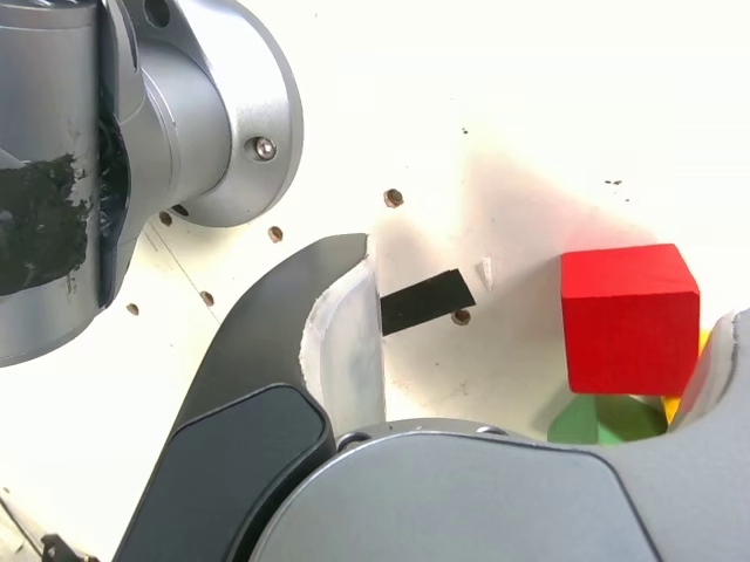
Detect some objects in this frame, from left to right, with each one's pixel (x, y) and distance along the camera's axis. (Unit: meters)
- green block: [588, 419]; 0.193 m
- red cube: [631, 315]; 0.147 m

